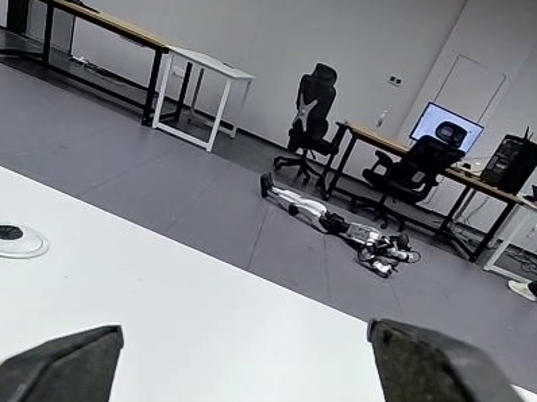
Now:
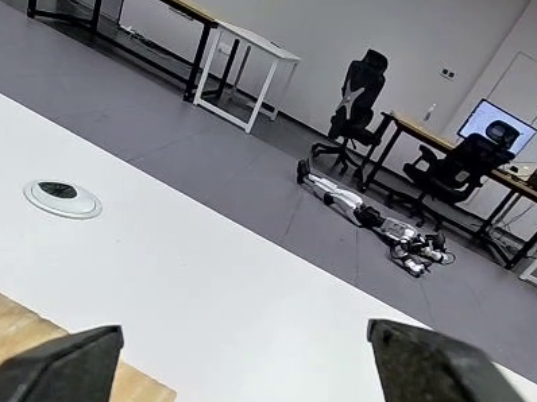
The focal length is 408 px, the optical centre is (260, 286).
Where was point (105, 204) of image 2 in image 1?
[53, 241]
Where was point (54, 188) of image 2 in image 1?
out of view
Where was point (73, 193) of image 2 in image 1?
[19, 234]
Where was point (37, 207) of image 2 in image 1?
out of view
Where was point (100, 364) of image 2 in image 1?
on the gripper
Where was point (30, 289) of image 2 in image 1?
out of view
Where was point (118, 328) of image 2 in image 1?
on the gripper
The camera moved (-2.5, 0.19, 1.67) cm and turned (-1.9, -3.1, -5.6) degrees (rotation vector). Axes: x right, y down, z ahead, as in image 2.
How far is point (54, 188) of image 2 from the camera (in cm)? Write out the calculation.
In image 1: out of view, so can't triangulate
Estimated depth ≈ 33.4 cm
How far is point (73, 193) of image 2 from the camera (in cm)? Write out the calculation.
In image 1: (19, 234)
Lens distortion: small
Without the rotation = (19, 234) rotated by (1.9, 3.1, 5.6) degrees = (53, 200)
Shift in x = 53 − 73 = -20 px
Pixels from centre = 53 − 260 = -207 px
Depth = (focal length × move right − pixels from centre × move ahead) / shift = (408 × (-2.5) − (-207) × 1.67) / (-20) = (-1020 − (-345.69)) / (-20) = -674.31 / (-20) = 33.7 cm
